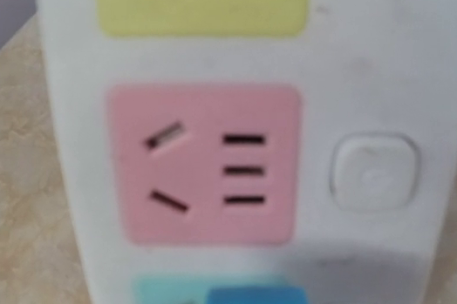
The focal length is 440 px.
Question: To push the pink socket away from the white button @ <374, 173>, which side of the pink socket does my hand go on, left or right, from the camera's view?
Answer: right

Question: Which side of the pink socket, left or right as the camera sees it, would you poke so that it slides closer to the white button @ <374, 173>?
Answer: left

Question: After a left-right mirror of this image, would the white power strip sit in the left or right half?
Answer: left

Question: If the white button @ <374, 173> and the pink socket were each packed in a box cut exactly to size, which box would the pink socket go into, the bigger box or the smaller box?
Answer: the bigger box

